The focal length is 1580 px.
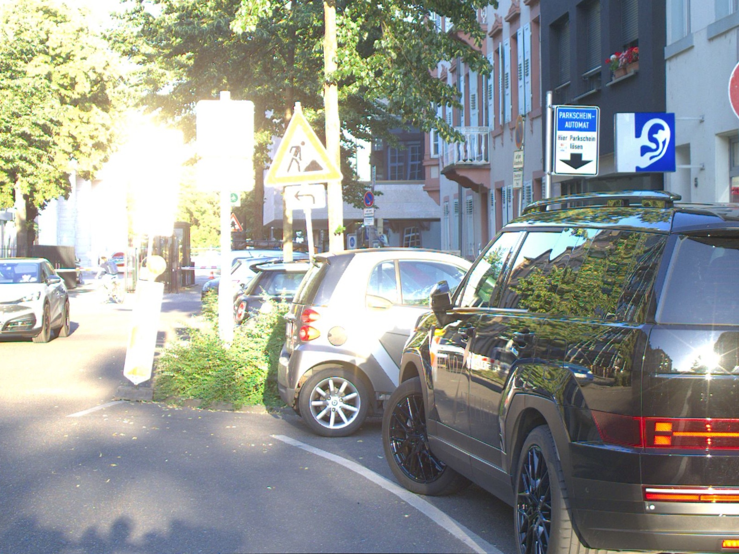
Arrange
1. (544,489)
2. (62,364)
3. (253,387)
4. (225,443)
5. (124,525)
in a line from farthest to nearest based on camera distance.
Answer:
(62,364) → (253,387) → (225,443) → (124,525) → (544,489)

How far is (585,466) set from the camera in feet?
21.1

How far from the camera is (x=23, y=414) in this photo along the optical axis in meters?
15.3

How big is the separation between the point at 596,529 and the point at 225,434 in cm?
739

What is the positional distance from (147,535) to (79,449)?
12.8 ft

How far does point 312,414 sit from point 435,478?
4.65 meters

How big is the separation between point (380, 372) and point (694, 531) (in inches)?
274

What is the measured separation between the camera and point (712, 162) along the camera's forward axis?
21858 millimetres

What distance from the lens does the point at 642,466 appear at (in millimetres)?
6120

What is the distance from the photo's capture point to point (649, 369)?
595 cm

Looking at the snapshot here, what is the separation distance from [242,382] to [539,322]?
335 inches

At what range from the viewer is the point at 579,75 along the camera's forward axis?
3047 centimetres

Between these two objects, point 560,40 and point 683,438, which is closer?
point 683,438

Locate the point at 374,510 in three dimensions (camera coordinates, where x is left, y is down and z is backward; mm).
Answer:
(-29, 1359, -9264)

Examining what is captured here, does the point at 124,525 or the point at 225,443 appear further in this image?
the point at 225,443

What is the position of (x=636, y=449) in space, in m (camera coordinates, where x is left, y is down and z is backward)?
(-1.03, 0.66, -6.12)

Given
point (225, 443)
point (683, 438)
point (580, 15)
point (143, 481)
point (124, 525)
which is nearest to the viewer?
point (683, 438)

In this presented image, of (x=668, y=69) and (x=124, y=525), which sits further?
(x=668, y=69)

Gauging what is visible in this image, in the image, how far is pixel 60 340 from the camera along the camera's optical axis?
29.1 metres

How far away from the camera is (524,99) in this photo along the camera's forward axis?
36399 mm

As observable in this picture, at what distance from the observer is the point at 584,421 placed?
21.2 ft

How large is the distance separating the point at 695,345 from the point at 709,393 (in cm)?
19

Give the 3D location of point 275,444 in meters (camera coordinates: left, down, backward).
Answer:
(0.75, 1.33, -12.61)
